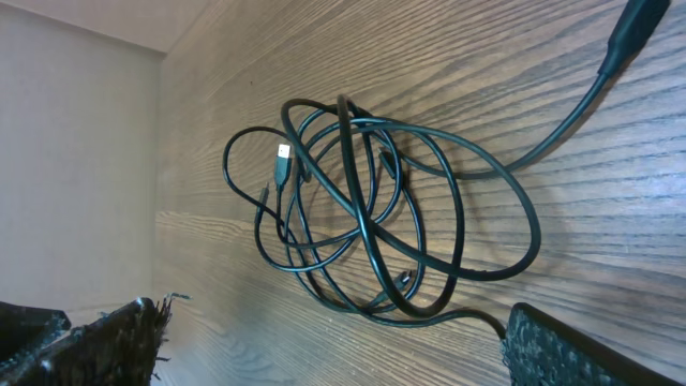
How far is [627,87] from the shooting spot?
0.525ft

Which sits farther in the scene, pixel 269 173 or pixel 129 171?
pixel 129 171

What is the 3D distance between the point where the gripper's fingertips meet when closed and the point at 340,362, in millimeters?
242

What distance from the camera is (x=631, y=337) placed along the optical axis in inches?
6.12

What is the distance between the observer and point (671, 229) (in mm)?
147

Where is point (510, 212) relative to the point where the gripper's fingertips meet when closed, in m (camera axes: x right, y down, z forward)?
(0.098, -0.022, 0.104)

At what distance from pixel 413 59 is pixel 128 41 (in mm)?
788

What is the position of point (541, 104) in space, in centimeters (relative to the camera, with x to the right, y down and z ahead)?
(11.0, -4.7, 18.8)

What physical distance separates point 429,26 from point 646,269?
0.193m

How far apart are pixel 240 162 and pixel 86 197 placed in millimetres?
520

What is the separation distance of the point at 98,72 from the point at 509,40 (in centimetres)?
88.4

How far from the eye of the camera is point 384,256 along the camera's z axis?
0.272 metres

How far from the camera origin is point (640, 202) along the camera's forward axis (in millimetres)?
155

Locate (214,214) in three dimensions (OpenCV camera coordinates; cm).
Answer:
(-19.7, 3.8, 54.8)

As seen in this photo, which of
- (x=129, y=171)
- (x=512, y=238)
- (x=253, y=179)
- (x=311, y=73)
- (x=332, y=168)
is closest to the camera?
(x=512, y=238)

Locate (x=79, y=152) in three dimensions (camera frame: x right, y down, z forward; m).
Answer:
(-0.573, -0.084, 0.758)

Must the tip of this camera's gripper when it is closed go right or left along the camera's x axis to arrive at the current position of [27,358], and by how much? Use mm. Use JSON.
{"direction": "left", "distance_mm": 214}

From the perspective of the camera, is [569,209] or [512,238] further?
[512,238]

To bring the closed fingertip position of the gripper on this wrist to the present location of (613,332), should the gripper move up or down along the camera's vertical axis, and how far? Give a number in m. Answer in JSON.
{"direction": "down", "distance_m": 0.031}

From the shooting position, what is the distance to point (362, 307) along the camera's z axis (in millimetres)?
282

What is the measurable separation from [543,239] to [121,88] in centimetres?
92.8

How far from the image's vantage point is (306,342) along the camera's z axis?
0.348 meters

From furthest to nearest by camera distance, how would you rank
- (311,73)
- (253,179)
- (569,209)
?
1. (253,179)
2. (311,73)
3. (569,209)

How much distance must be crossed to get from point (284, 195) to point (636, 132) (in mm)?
305

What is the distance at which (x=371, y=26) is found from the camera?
292 millimetres

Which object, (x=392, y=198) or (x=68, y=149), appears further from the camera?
(x=68, y=149)

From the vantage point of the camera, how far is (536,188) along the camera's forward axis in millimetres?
189
